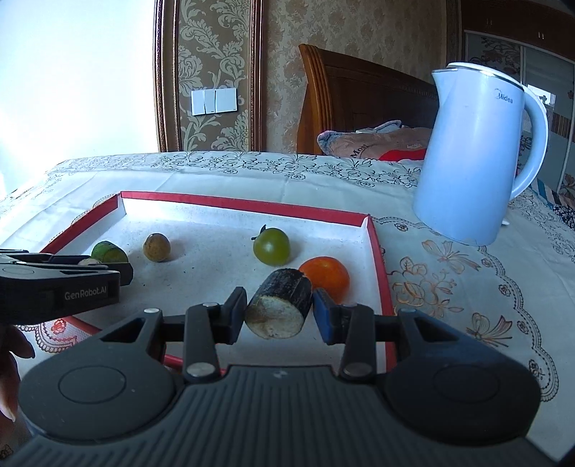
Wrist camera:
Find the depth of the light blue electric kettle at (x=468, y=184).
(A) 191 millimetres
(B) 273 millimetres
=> B
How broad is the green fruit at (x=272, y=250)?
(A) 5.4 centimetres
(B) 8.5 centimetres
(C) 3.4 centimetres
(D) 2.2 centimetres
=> C
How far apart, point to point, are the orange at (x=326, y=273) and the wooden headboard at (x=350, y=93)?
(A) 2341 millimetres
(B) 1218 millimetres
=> B
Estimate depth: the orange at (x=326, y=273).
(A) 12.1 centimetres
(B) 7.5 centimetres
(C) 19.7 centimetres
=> C
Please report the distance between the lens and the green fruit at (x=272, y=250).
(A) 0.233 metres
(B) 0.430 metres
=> A
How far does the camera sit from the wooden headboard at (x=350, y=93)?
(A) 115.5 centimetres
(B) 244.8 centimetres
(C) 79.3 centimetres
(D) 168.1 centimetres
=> A
